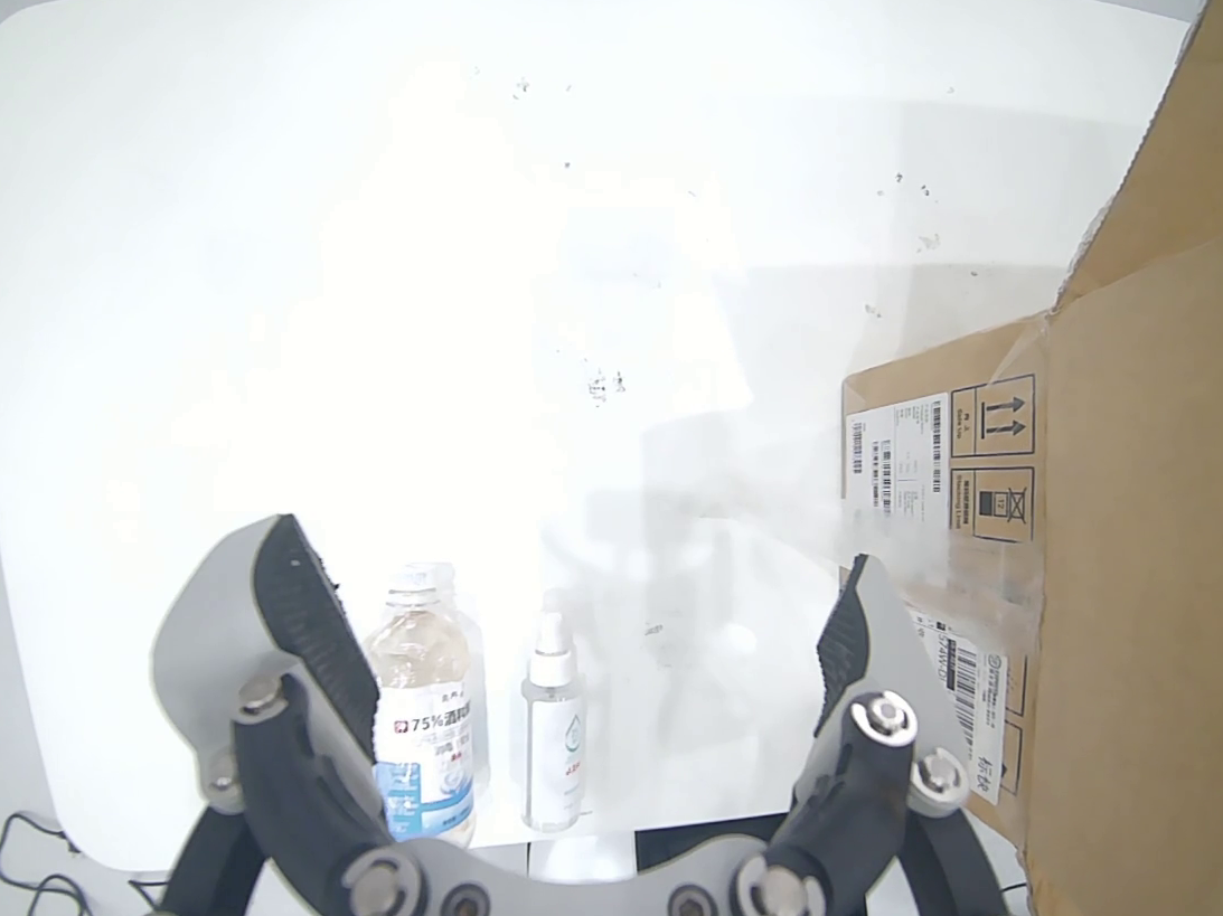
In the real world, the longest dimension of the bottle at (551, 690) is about 14.2 cm.
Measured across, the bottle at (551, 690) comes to 3.7 cm.
